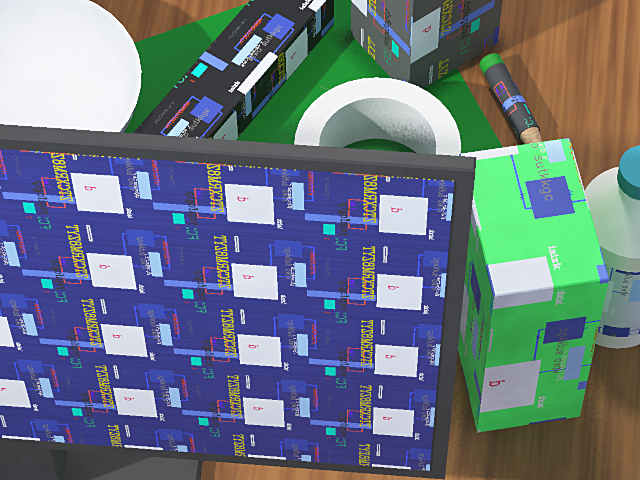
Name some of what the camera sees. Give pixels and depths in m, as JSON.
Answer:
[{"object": "box", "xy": [529, 287], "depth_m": 1.171}]

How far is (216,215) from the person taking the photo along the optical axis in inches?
38.51

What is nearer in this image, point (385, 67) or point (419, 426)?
point (419, 426)

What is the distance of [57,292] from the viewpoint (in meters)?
1.05

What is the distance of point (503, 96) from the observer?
143.1 centimetres

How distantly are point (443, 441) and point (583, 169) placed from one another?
321 millimetres

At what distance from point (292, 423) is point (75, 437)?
13.0 cm

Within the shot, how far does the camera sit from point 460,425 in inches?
51.88

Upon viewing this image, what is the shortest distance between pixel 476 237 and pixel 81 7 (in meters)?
0.38

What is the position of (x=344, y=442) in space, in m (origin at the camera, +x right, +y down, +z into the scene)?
(0.014, 0.112, 1.170)

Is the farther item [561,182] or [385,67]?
[385,67]

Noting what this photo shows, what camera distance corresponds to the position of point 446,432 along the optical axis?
3.770 feet

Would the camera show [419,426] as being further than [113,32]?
No

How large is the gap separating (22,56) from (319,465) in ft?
1.36

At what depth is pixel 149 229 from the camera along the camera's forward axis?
0.99 m

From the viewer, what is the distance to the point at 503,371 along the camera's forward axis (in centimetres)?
124.8

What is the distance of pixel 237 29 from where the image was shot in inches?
56.31

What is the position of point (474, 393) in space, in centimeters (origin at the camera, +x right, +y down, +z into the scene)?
(9.5, 9.4, 130.0)
